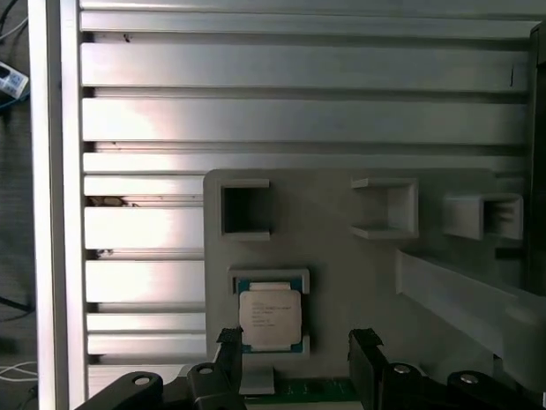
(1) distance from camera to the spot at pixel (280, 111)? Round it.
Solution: 0.26 meters
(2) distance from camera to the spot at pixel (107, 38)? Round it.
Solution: 0.25 meters
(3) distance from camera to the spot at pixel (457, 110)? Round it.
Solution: 0.26 meters
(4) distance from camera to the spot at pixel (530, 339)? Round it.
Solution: 0.12 meters
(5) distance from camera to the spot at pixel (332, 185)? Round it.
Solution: 0.25 meters
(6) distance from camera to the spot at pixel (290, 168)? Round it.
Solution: 0.25 meters
